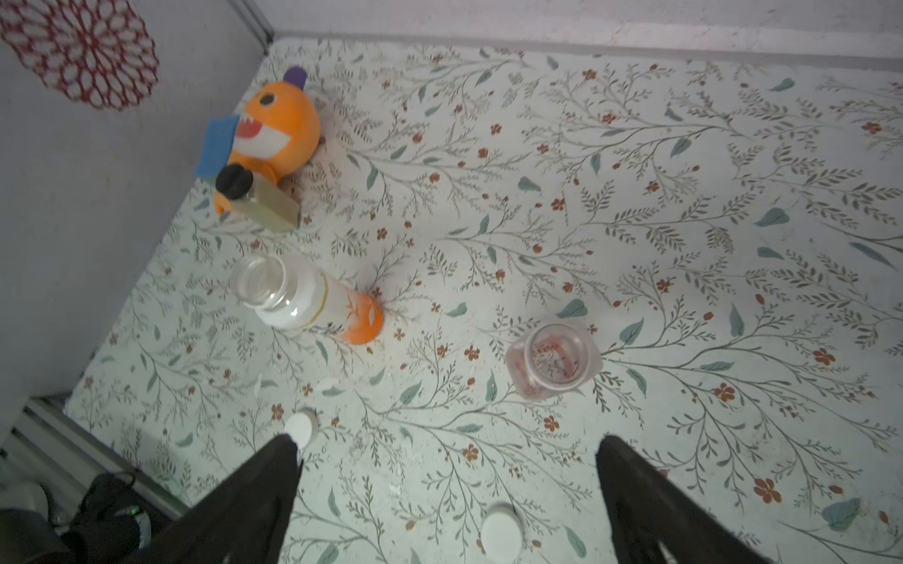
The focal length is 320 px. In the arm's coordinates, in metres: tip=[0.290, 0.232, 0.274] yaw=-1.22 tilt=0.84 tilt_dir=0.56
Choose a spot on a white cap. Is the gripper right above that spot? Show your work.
White cap: pixel (500, 533)
Where the gripper would land: (503, 417)
Offset right in the image ≈ -0.007 m
Offset up in the image ≈ -0.094 m
Image right, in the arm's axes = (cos(yaw), sin(yaw)) = (cos(-1.22), sin(-1.22)) = (0.344, -0.939)
Image up, in the arm's axes = (-sin(yaw), cos(yaw)) = (0.939, 0.344)
Move = offset right × image right + offset up × image up = -0.007 × (0.344, -0.939) + (-0.094) × (0.939, 0.344) = (-0.091, -0.026) m
Target = tip + move = (0.290, 0.232) + (-0.091, -0.026) = (0.199, 0.206) m
Distance to move = √((-0.091)² + (-0.026)²) = 0.095 m
Lined up (within 0.02 m)? 0.095 ≥ 0.02, so no
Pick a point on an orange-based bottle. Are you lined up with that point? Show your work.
Orange-based bottle: pixel (293, 294)
Where the gripper would land: (503, 417)
Offset right in the image ≈ -0.150 m
Offset up in the image ≈ 0.087 m
Image right, in the arm's axes = (cos(yaw), sin(yaw)) = (cos(-1.22), sin(-1.22)) = (0.344, -0.939)
Image up, in the arm's axes = (-sin(yaw), cos(yaw)) = (0.939, 0.344)
Move = offset right × image right + offset up × image up = -0.150 × (0.344, -0.939) + 0.087 × (0.939, 0.344) = (0.030, 0.171) m
Target = tip + move = (0.290, 0.232) + (0.030, 0.171) = (0.320, 0.403) m
Distance to move = √(0.030² + 0.171²) = 0.174 m
Lined up (within 0.02 m)? 0.174 ≥ 0.02, so no
